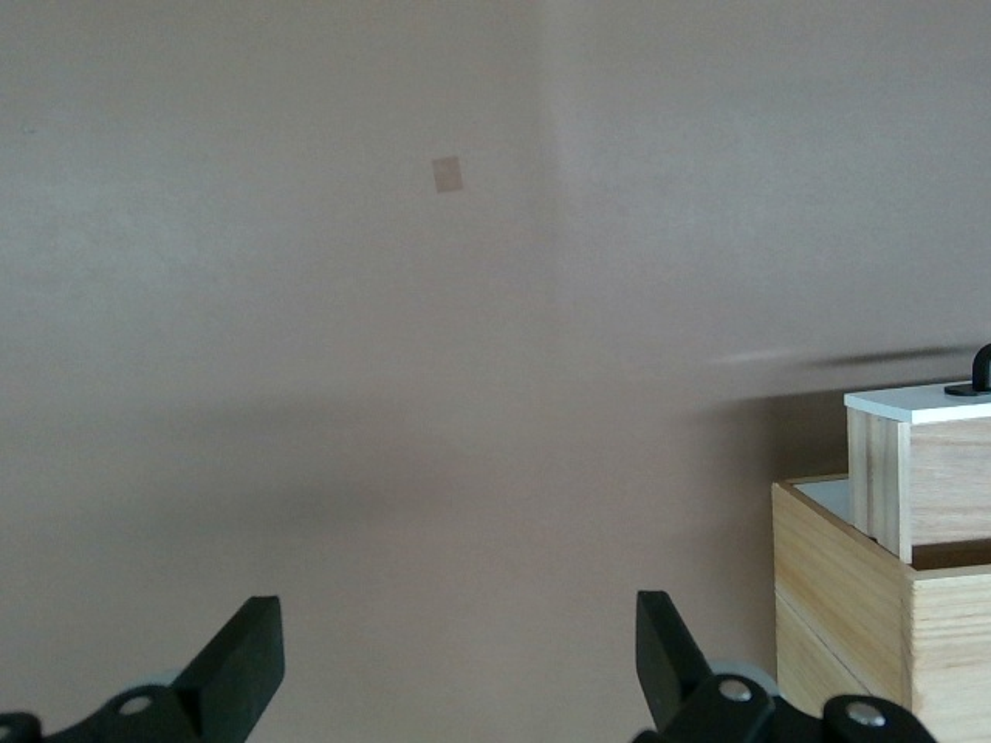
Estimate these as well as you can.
Q1. Please report the left/right offset of the drawer at 925,472 from the gripper. (in cm)
A1. 32.9cm to the right

Q2. Tool tip moves 52cm along its heading. Still short of the drawer at 925,472 afterwards?
A2. No

